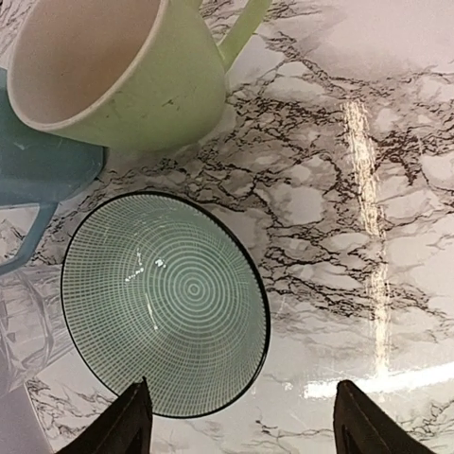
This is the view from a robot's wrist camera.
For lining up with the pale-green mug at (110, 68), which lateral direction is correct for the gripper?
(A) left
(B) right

(A)

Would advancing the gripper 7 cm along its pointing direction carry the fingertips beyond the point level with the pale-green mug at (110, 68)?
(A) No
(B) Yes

(A)

